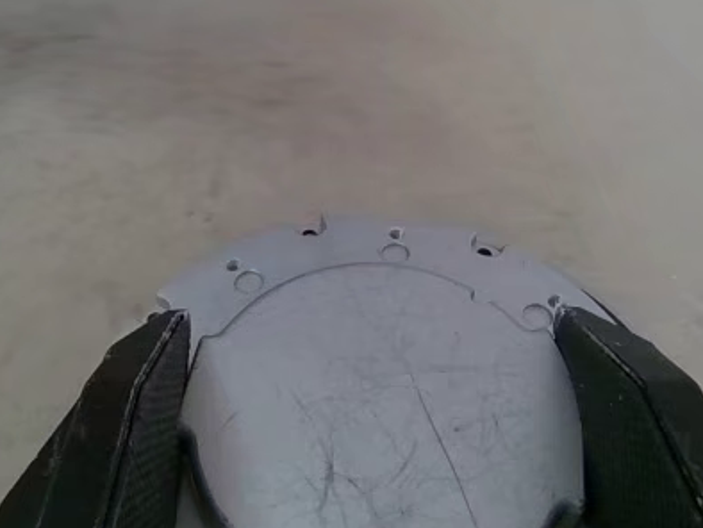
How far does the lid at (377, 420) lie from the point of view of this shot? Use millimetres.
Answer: 96
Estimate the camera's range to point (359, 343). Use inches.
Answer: 4.1
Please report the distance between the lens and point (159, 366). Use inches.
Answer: 3.5
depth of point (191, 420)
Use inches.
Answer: 3.7
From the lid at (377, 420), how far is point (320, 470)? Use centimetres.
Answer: 1.0
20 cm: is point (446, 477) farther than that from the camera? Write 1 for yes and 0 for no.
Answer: 0
